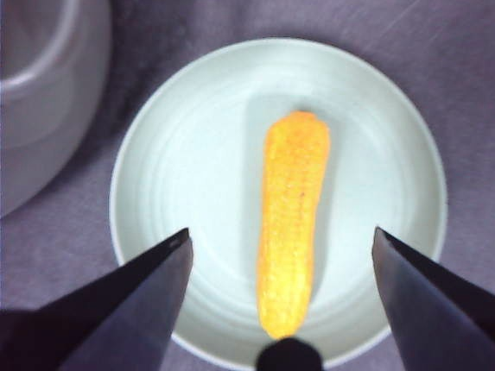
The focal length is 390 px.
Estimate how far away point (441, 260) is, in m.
0.260
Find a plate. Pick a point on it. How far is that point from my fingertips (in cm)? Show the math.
Where the fingertips would meet: pixel (283, 237), depth ≈ 13.4 cm
Plate: pixel (174, 165), depth ≈ 25.4 cm
Forward = object depth − fingertip depth = 25.4 − 13.4 = 12.0 cm
Right of the fingertips ≈ -7.1 cm
Down from the fingertips ≈ -2.4 cm
Straight-line distance = √(forward² + right² + down²) = √(12.0² + (-7.1)² + (-2.4)²) = 14.1 cm
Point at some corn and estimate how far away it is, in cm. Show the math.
Location: (293, 216)
Edges: (273, 338), (301, 111)
Apparent span = √((301 − 273)² + (338 − 111)²) = 229 px
True span ≈ 13.3 cm
Distance from the camera = focal length × true span / apparent span = 390 × 13.3 / 229 = 22.7 cm
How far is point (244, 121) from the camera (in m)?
0.256
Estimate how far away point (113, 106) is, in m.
0.261
